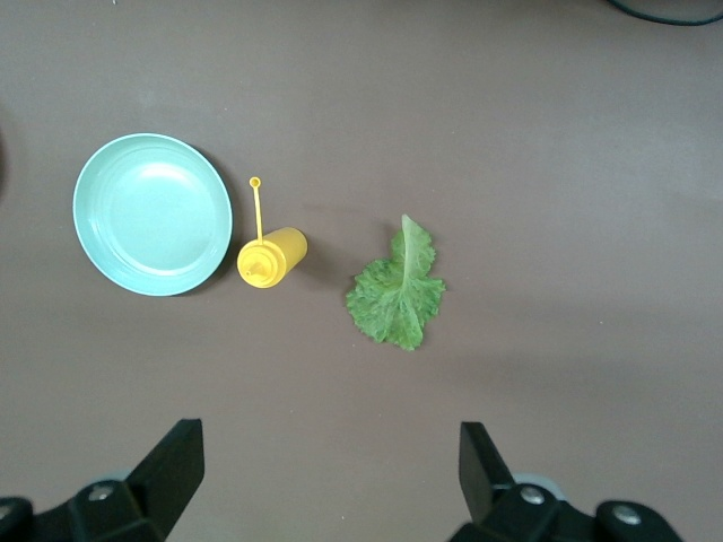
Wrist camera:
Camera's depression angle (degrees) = 79
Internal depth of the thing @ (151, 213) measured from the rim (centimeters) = 2.0
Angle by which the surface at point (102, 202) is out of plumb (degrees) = 69
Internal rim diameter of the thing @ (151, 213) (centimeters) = 18.6
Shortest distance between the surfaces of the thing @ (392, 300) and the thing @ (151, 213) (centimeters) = 16.0
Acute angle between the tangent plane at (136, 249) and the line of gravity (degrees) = 88
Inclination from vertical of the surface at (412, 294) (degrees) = 64
